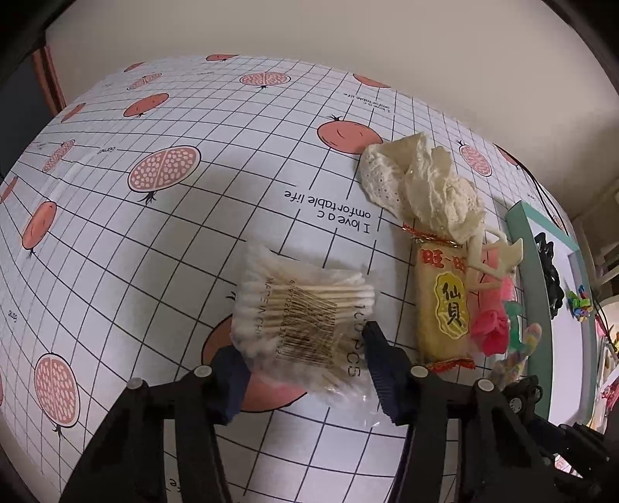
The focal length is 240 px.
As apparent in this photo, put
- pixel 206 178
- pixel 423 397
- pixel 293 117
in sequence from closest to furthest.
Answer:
1. pixel 423 397
2. pixel 206 178
3. pixel 293 117

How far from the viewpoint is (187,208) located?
155 mm

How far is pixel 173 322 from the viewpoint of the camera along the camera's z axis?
0.401 feet

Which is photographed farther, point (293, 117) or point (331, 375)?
point (293, 117)

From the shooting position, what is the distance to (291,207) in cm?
16.6

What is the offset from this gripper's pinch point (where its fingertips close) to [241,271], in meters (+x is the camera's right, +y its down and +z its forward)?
(-0.041, -0.031, 0.011)

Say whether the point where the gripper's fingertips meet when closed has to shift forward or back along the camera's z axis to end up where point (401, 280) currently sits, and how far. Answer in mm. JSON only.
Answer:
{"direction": "forward", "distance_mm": 24}

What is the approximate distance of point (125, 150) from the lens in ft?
0.58

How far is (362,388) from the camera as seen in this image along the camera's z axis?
3.88 inches

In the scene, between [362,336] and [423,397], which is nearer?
[423,397]

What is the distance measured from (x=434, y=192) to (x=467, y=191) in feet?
0.18

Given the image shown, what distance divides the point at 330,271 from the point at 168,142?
0.676 feet

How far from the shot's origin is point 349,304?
11.2 cm

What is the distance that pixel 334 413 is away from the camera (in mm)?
114

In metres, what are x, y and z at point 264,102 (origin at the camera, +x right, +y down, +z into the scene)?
(-0.052, -0.192, 0.228)

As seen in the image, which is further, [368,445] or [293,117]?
[293,117]

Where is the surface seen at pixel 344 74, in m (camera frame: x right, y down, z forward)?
(0.059, -0.319, 0.298)

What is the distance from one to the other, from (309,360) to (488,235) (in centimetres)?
21.7

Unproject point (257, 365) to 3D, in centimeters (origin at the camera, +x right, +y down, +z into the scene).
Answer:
(-2.3, 4.4, 9.8)

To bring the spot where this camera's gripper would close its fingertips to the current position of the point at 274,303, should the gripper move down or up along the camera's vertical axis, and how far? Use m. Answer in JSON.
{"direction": "up", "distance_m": 0.018}

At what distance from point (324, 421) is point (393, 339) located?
0.213 ft

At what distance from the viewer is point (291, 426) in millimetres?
108

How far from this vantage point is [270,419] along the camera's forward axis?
109mm

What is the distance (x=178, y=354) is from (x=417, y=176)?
0.621ft

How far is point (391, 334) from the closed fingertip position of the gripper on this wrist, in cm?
5.3

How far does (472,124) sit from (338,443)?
52.3cm

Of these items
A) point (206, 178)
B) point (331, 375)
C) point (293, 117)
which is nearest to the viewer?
point (331, 375)
